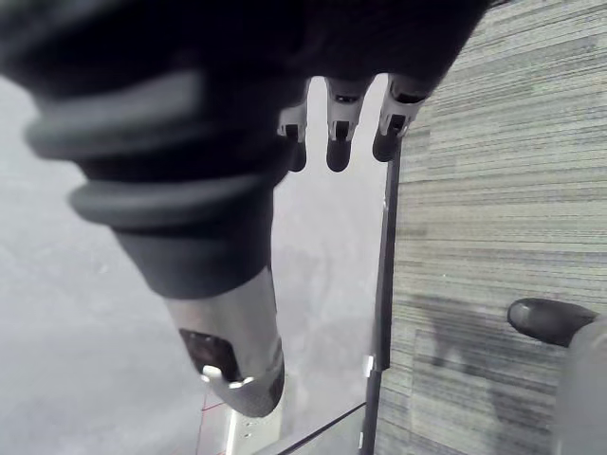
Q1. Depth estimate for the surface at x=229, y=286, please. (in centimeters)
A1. 5.8 cm.

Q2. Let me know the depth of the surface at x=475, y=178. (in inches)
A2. 22.5 in.

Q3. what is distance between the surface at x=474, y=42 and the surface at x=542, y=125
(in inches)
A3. 9.5 in.

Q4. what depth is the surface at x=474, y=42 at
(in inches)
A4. 23.9 in.

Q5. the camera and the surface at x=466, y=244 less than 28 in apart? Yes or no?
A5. Yes.

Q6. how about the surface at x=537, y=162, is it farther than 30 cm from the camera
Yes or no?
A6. Yes.

